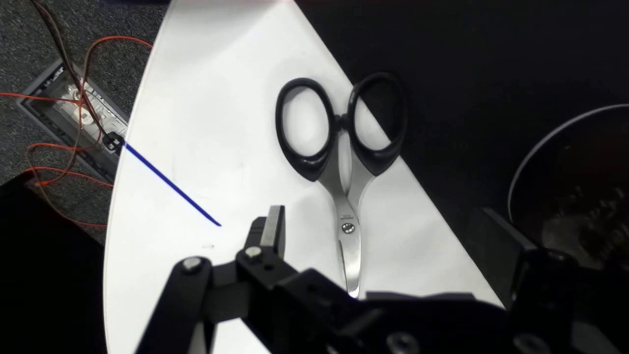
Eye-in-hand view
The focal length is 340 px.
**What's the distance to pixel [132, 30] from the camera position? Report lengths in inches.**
Around 32 in.

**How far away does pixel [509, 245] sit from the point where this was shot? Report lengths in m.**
Approximately 0.12 m.

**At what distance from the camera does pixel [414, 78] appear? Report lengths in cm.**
That's 15 cm.

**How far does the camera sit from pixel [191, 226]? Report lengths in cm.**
Close to 19 cm.

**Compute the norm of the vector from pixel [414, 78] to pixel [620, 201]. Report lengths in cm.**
They're about 9 cm apart.

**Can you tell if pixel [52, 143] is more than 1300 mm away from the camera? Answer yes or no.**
No.

